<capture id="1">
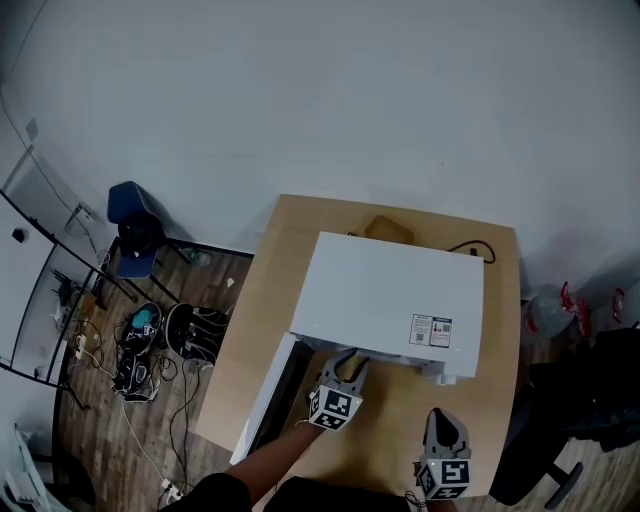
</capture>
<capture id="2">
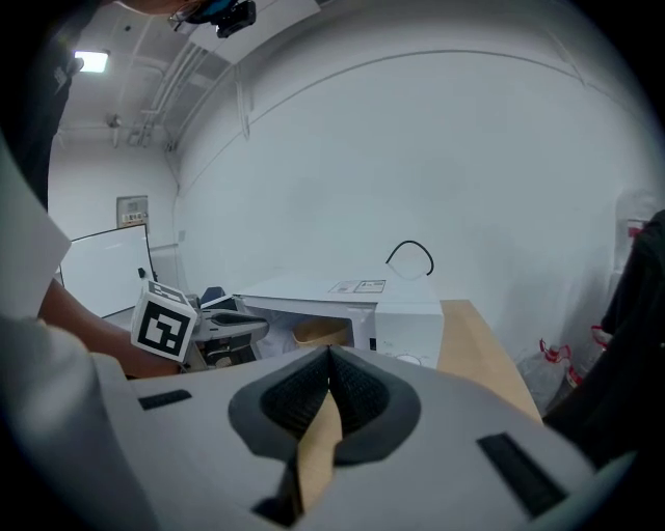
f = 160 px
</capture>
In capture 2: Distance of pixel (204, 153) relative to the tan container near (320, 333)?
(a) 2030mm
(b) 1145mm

(a) 2030mm

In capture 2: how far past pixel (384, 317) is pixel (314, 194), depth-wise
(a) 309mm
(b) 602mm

(b) 602mm

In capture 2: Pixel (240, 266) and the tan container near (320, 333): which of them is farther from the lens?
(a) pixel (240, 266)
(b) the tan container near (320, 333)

(a) pixel (240, 266)

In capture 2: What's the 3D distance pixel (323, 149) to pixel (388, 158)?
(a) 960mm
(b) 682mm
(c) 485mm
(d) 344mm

(d) 344mm

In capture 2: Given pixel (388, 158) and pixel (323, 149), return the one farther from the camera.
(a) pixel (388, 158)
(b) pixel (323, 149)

(b) pixel (323, 149)

